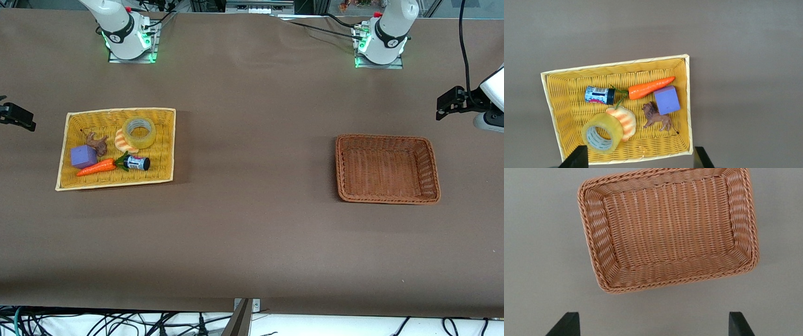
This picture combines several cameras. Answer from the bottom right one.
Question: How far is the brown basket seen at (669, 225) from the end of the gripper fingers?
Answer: Something like 40.4 centimeters.

